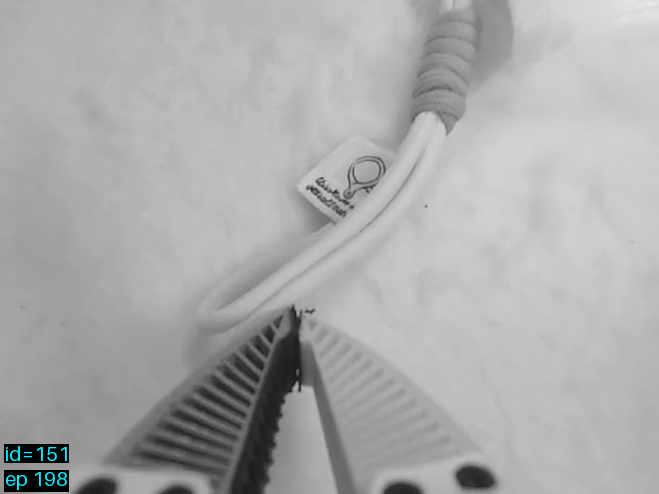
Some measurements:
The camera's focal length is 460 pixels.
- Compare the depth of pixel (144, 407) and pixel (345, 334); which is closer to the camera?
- pixel (345, 334)
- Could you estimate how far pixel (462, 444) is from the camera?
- 8.8 centimeters
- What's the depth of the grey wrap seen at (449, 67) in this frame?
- 16.1 centimeters
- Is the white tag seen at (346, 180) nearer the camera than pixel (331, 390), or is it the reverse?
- pixel (331, 390)
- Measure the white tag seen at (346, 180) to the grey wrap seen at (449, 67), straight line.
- 5.2 centimeters
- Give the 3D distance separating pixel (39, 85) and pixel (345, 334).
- 16.3 centimeters
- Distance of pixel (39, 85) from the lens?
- 18.7 centimeters
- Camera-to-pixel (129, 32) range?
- 18.9 centimeters
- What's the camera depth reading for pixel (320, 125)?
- 17.3 centimeters
